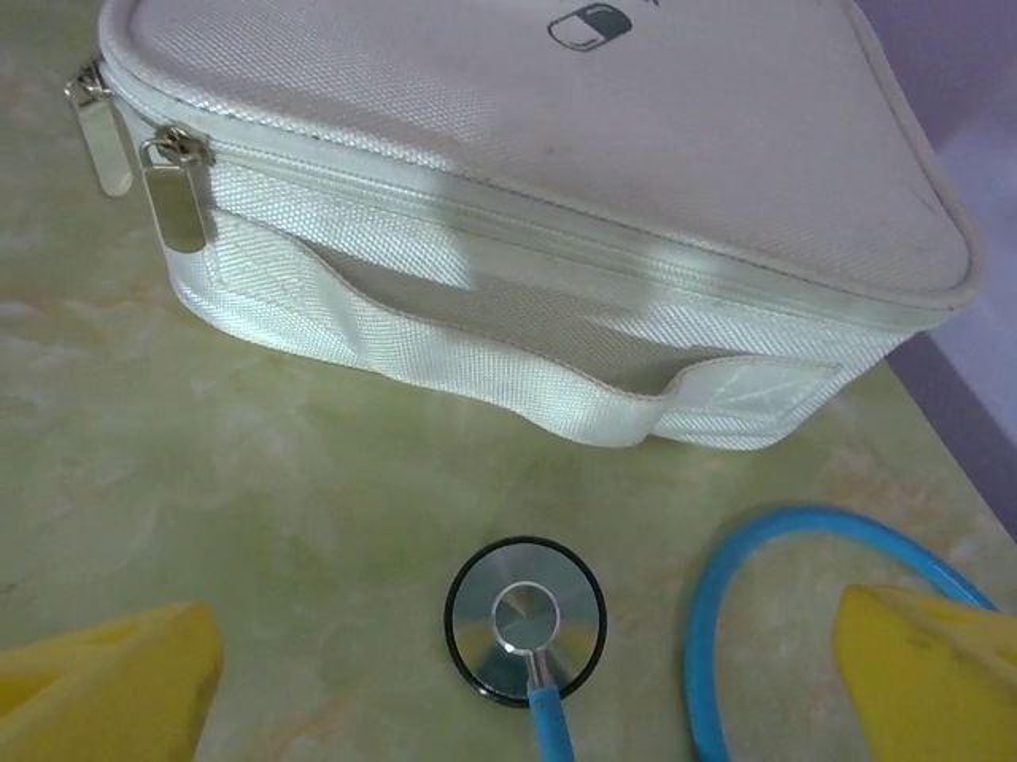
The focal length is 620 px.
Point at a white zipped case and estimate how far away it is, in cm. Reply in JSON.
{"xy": [541, 143], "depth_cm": 15.9}
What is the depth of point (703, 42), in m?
0.222
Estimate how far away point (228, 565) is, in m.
0.173
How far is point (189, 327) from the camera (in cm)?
21.2
